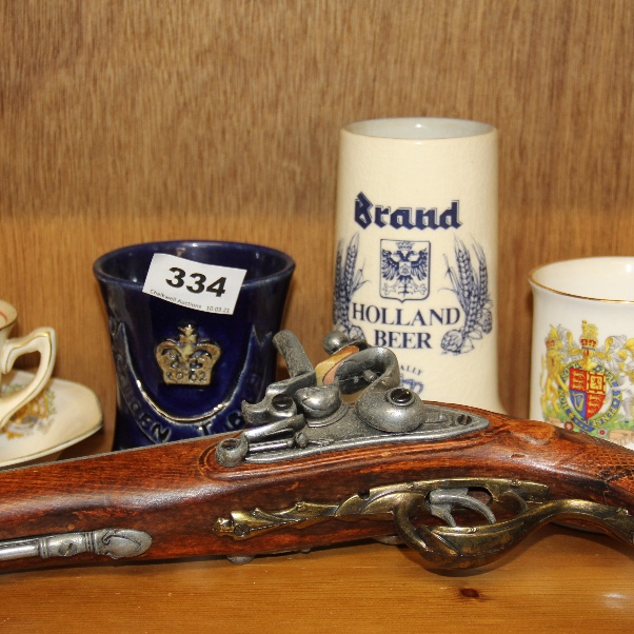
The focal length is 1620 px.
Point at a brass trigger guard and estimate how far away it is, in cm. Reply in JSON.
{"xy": [510, 530], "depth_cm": 59.3}
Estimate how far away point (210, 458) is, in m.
0.61
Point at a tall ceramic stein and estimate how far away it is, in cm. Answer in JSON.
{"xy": [421, 251], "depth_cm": 68.8}
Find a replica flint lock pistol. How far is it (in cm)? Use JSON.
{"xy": [305, 493], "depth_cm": 60.0}
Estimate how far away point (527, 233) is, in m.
0.77
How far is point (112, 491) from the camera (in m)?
0.60
